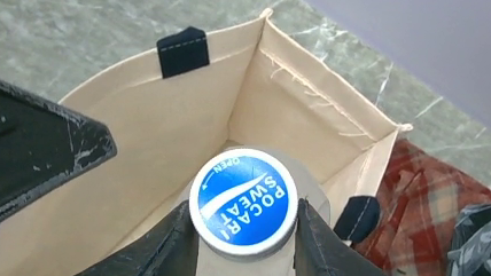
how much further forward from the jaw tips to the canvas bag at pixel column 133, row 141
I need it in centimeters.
17.4 cm
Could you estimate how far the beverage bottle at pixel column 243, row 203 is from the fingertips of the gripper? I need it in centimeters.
2.4 cm
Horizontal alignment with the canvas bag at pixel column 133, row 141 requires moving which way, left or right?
left
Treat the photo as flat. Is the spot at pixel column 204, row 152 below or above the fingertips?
above
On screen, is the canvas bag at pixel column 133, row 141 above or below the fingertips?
above
